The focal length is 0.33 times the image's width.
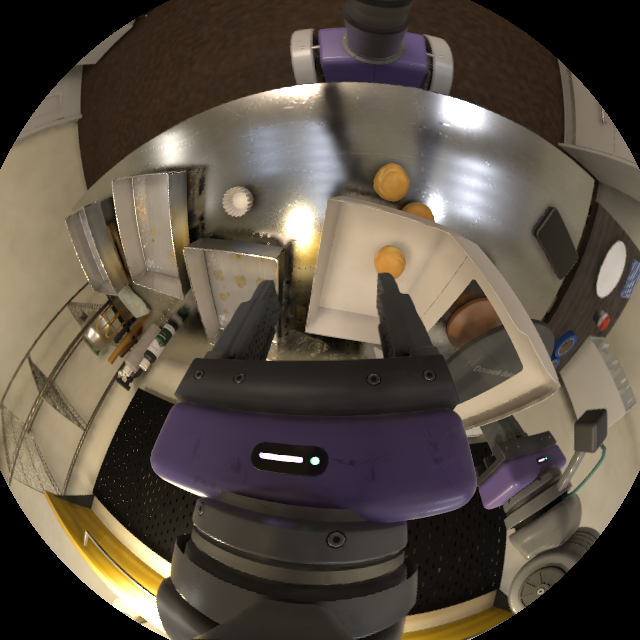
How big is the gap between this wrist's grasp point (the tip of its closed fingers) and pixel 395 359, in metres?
0.095

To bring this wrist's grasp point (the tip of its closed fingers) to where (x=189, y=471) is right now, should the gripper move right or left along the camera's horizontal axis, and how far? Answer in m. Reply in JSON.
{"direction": "left", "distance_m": 0.039}

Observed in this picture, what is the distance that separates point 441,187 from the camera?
220 millimetres

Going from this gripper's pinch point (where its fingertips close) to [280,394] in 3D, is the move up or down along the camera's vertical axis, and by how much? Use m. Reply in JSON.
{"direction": "down", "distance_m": 0.042}

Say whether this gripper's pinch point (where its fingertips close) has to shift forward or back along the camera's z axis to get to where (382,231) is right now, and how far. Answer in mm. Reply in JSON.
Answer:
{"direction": "forward", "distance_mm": 97}

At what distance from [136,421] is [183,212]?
2.263ft

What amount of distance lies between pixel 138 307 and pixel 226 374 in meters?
0.707

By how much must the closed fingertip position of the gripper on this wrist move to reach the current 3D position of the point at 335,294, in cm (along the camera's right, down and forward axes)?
(2.2, -2.3, 20.4)

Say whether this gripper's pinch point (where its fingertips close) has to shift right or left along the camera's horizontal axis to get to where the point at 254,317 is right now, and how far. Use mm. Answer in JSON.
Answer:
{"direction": "left", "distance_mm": 40}

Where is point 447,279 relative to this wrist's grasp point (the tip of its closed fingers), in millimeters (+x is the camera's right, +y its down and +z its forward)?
(160, -32, 85)

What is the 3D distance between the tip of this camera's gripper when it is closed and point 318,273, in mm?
128

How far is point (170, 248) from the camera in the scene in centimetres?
35.3

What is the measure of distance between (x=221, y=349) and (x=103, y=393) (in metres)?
1.021

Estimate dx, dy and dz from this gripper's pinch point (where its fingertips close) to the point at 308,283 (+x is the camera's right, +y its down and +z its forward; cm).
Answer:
(-2.5, -4.4, 21.8)

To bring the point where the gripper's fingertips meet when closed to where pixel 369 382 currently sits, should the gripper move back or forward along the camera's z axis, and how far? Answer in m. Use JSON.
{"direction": "back", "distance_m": 0.093}

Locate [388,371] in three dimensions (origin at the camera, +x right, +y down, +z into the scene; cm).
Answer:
(2.1, 1.6, 6.2)

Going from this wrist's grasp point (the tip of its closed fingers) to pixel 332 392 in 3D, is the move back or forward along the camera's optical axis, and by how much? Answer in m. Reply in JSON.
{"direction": "back", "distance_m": 0.094}

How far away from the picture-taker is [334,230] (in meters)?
0.254

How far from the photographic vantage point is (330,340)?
461mm

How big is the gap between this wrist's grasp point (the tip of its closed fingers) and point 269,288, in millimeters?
40
